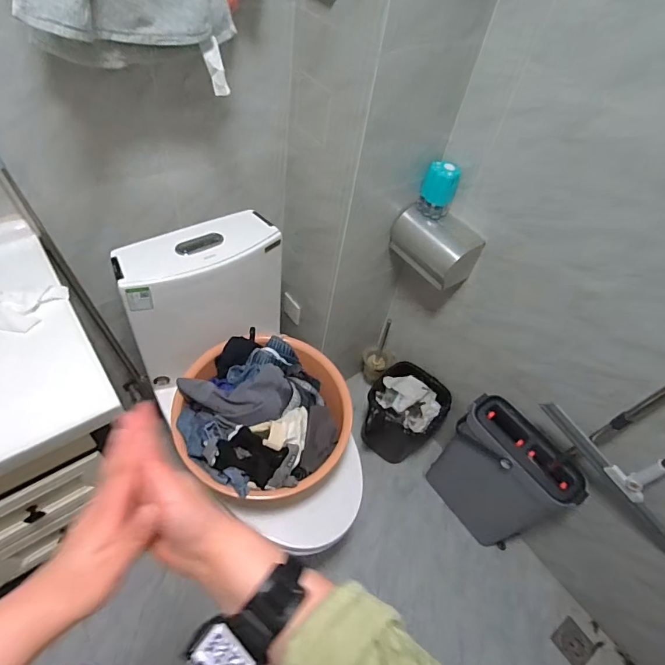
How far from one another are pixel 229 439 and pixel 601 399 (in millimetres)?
839

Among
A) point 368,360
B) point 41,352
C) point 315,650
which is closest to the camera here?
point 315,650

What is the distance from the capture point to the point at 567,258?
37.16 inches

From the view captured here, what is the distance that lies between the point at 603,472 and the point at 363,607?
0.916 meters

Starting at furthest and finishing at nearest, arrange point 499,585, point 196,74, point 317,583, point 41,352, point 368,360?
point 368,360, point 499,585, point 196,74, point 41,352, point 317,583

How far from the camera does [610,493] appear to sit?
3.757 feet

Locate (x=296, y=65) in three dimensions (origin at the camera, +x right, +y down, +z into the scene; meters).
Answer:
(-0.081, -0.593, 0.949)

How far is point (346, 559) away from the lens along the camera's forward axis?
4.350 feet

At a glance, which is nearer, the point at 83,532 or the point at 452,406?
the point at 83,532

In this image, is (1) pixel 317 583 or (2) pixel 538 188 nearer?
(1) pixel 317 583

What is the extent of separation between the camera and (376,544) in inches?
54.21

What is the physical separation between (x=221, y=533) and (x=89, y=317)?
915mm

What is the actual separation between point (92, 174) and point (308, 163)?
1.588ft

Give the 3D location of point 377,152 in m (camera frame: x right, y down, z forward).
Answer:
(0.098, -0.395, 0.936)

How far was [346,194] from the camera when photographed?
3.242 ft

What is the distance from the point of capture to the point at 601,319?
0.929 metres

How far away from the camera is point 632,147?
767 mm

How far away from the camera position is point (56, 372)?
74.7cm

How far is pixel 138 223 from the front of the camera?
1.006 meters

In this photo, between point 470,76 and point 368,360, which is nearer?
point 470,76

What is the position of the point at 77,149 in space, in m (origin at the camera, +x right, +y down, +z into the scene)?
(-0.497, -0.355, 0.831)

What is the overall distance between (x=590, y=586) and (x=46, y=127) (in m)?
1.838

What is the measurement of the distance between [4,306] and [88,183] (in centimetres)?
31.7
